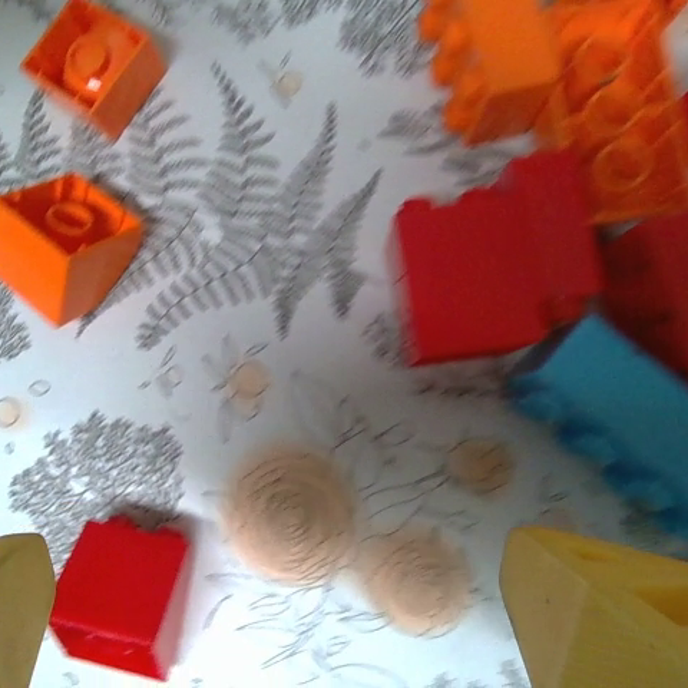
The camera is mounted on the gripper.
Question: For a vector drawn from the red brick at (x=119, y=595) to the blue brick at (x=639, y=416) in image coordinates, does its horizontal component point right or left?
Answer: right

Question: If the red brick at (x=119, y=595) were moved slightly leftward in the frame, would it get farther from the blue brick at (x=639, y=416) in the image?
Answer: yes

